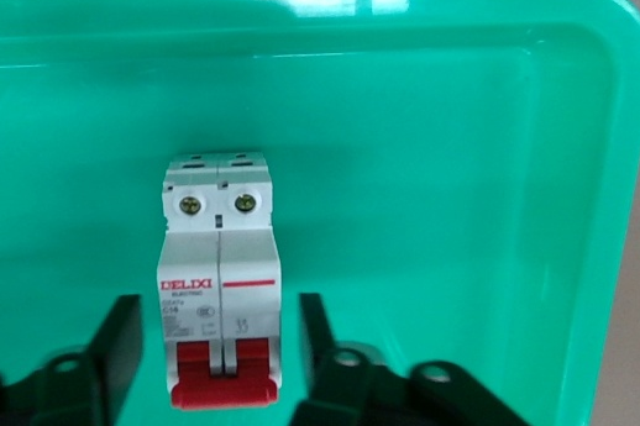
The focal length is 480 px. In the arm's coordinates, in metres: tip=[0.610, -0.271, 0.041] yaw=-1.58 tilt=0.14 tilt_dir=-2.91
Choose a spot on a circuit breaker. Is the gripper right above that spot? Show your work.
Circuit breaker: at (218, 273)
Going straight down, the gripper lands at: (218, 316)
Error right in the picture: about 0.001 m
Error up in the picture: about 0.026 m
Picture right, in the arm's axes = (cos(yaw), sin(yaw)) = (cos(-1.58), sin(-1.58)) = (-0.009, -1.000)
Picture up, in the arm's axes = (-sin(yaw), cos(yaw)) = (1.000, -0.009)
Move = error right * picture right + error up * picture up = 0.001 * (-0.009, -1.000) + 0.026 * (1.000, -0.009) = (0.026, -0.001) m
New position = tip + move = (0.610, -0.271) + (0.026, -0.001) = (0.636, -0.272) m
Distance to move = sqrt(0.026^2 + (-0.001)^2) = 0.026 m
Lined up (within 0.02 m)? 0.026 >= 0.02, so no
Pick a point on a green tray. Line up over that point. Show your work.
Green tray: at (446, 129)
Going straight down, the gripper lands at: (218, 316)
Error right in the picture: about 0.094 m
Error up in the picture: about 0.054 m
Picture right, in the arm's axes = (cos(yaw), sin(yaw)) = (cos(-1.58), sin(-1.58)) = (-0.009, -1.000)
Picture up, in the arm's axes = (-sin(yaw), cos(yaw)) = (1.000, -0.009)
Move = error right * picture right + error up * picture up = 0.094 * (-0.009, -1.000) + 0.054 * (1.000, -0.009) = (0.053, -0.094) m
New position = tip + move = (0.610, -0.271) + (0.053, -0.094) = (0.663, -0.365) m
Distance to move = sqrt(0.053^2 + (-0.094)^2) = 0.108 m
Already lined up (within 0.02 m)? 0.108 >= 0.02, so no
